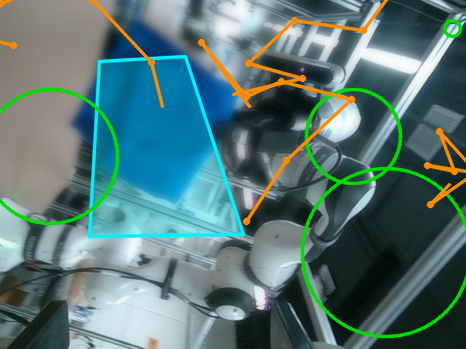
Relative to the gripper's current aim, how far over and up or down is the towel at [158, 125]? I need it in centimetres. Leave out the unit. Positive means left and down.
[3.1, -11.9]
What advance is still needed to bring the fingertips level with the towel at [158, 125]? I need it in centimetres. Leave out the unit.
26.8
